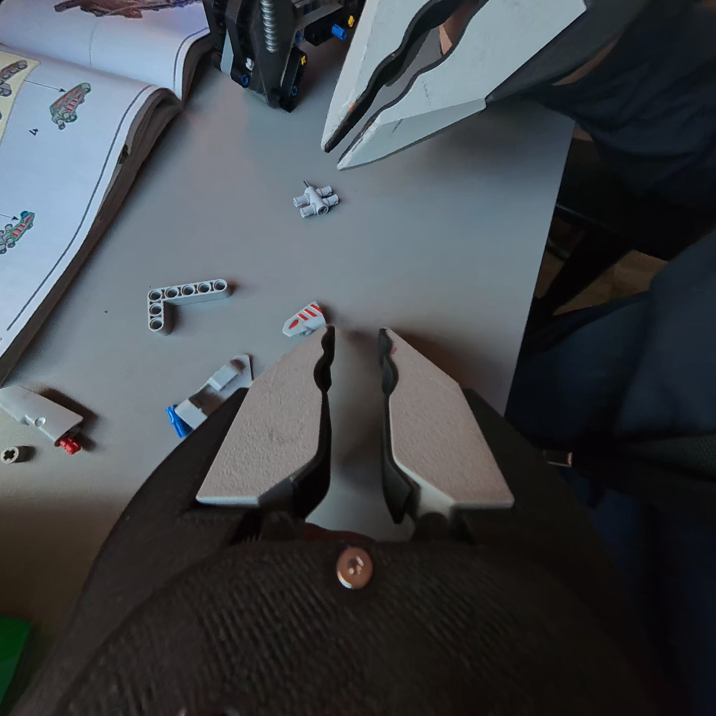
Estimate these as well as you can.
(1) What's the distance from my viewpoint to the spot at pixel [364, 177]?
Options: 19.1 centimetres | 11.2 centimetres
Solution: 19.1 centimetres
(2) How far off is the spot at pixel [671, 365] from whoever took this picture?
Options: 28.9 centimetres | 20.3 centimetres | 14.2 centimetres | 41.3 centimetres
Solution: 14.2 centimetres
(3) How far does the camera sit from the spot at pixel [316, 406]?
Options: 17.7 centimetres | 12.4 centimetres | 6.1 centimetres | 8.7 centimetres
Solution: 8.7 centimetres
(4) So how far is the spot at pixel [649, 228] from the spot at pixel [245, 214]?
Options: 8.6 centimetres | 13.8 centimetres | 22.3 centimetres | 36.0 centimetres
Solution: 36.0 centimetres
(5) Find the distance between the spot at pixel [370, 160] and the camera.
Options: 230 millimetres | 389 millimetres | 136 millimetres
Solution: 136 millimetres
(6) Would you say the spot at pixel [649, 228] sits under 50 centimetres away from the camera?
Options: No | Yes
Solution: Yes
